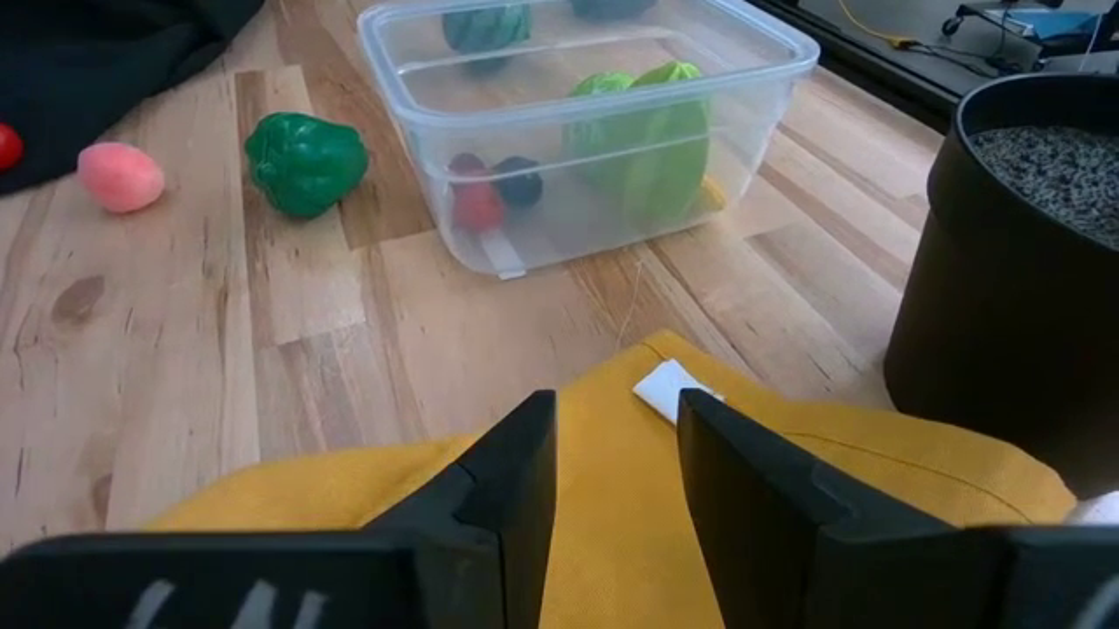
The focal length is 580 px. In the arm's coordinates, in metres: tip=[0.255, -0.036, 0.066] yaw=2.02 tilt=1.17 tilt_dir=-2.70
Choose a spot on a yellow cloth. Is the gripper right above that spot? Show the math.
Yellow cloth: at (626, 573)
Spot straight below the gripper: (602, 576)
Offset right in the image: about 0.007 m
Offset up in the image: about 0.001 m
Image right, in the arm's axes = (cos(yaw), sin(yaw)) = (cos(2.02), sin(2.02)) = (-0.434, 0.901)
Image up, in the arm's axes = (-sin(yaw), cos(yaw)) = (-0.901, -0.434)
Move = offset right * image right + offset up * image up = 0.007 * (-0.434, 0.901) + 0.001 * (-0.901, -0.434) = (-0.004, 0.006) m
Goal = tip + move = (0.255, -0.036) + (-0.004, 0.006) = (0.251, -0.030) m
Length of the move = sqrt((-0.004)^2 + 0.006^2) = 0.007 m
Lined up (within 0.02 m)? 0.007 < 0.02, so yes
